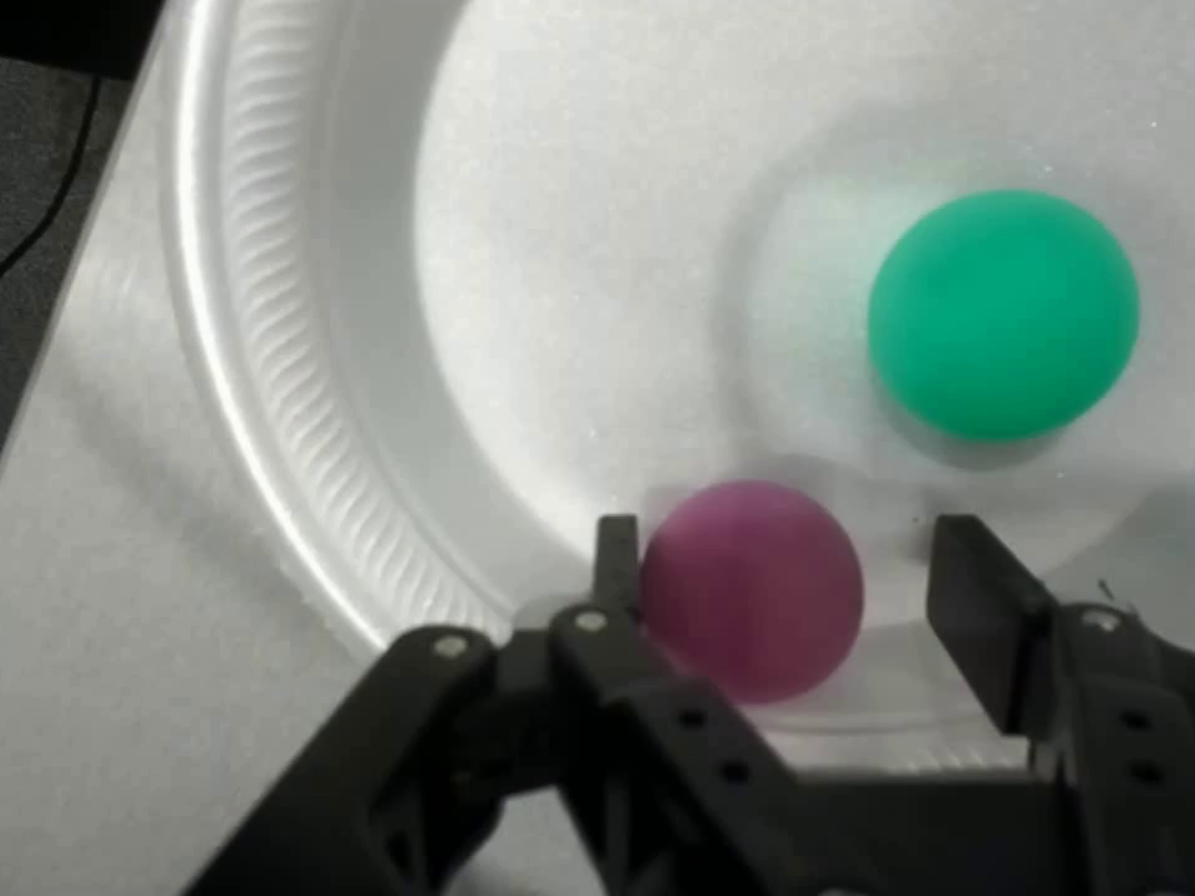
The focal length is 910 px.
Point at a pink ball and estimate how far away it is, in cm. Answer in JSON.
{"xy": [753, 592], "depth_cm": 16.1}
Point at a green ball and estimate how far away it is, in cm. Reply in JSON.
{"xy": [1003, 316], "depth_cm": 13.8}
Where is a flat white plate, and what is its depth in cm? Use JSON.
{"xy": [279, 324], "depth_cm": 16.3}
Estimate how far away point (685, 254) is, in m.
0.169
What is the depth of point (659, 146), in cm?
16.3
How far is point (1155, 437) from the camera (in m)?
0.170
